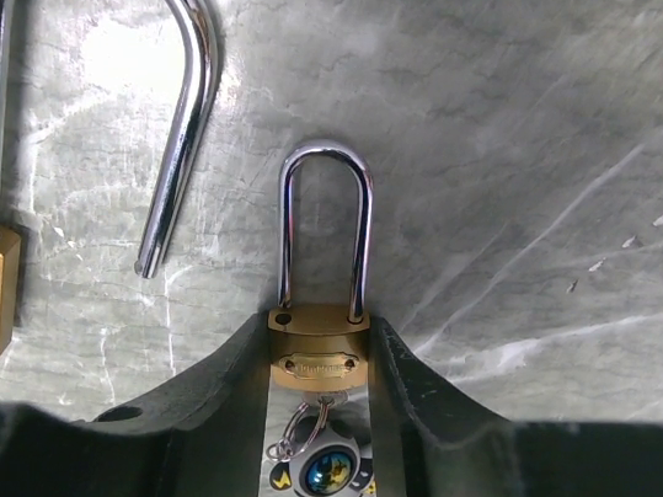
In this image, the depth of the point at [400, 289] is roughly 14 cm.
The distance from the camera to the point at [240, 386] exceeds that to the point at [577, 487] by 6 cm.
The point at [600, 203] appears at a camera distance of 12 cm.
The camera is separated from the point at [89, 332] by 16 cm.
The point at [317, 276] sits 14 cm from the camera.
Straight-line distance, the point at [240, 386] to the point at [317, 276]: 6 cm.
